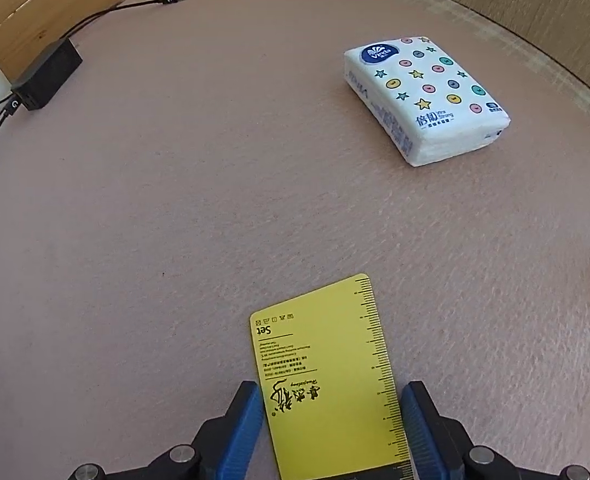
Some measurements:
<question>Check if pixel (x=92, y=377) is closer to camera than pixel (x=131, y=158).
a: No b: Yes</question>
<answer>b</answer>
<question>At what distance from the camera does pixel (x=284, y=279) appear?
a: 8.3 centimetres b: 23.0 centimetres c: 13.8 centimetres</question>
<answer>c</answer>
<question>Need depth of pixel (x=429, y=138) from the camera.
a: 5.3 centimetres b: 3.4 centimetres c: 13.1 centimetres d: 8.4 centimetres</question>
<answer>c</answer>
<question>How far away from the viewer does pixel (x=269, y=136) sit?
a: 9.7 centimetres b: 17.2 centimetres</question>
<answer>b</answer>
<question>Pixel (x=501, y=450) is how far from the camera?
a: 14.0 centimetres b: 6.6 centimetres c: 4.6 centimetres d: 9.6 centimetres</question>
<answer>d</answer>
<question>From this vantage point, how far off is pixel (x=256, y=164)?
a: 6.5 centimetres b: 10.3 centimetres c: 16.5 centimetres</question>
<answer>c</answer>
